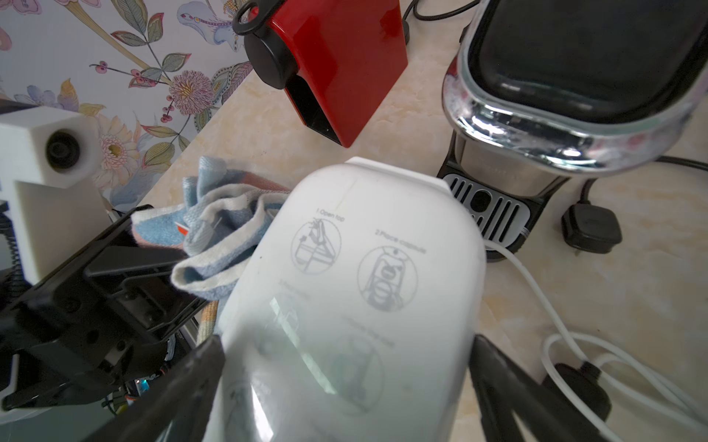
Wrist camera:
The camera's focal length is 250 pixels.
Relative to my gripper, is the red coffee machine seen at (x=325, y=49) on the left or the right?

left

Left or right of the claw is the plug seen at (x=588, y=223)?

right

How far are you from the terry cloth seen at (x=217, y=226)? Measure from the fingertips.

about 8.1cm

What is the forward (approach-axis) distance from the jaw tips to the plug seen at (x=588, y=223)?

about 16.1cm

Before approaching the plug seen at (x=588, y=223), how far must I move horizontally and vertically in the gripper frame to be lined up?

right by 24.8cm, then down by 3.5cm

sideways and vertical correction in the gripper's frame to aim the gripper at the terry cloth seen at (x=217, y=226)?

left by 6.3cm, then up by 2.8cm

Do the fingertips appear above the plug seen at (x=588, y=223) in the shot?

no

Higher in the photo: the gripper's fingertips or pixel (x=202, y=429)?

the gripper's fingertips

